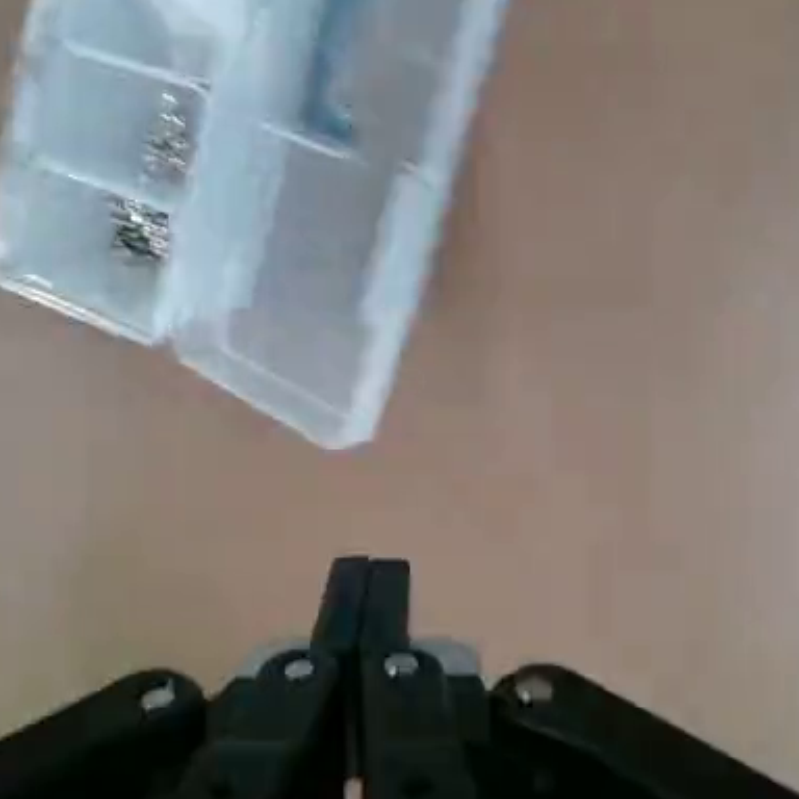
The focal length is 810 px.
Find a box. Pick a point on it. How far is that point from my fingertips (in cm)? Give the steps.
Where the fingertips would meet: pixel (376, 593), depth: about 15.6 cm
Box: pixel (271, 102), depth: about 35.0 cm
Forward = object depth - fingertip depth = 35.0 - 15.6 = 19.4 cm
Right of the fingertips: about -5.6 cm
Down from the fingertips: about -14.5 cm
Straight-line distance = sqrt(forward^2 + right^2 + down^2) = sqrt(19.4^2 + (-5.6)^2 + (-14.5)^2) = 24.9 cm
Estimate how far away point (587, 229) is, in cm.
39.4
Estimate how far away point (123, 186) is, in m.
0.36
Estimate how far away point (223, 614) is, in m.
0.48
